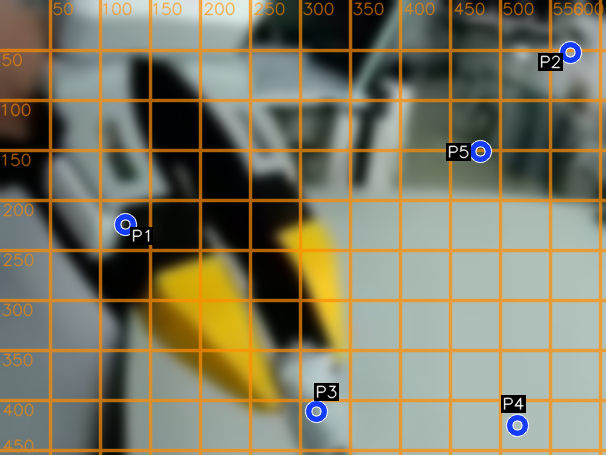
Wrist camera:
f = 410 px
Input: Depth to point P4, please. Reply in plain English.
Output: The image puts point P4 at a depth of 11 in.
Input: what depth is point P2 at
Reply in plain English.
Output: The image puts point P2 at a depth of 109 in.
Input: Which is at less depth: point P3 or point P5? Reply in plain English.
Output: From the camera's viewpoint, the closer of point P3 and point P5 is point P3.
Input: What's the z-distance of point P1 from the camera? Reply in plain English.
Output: The distance between the lens and point P1 is 4 in.
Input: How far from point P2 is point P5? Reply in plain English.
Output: The distance from point P5 to point P2 is 56 in.
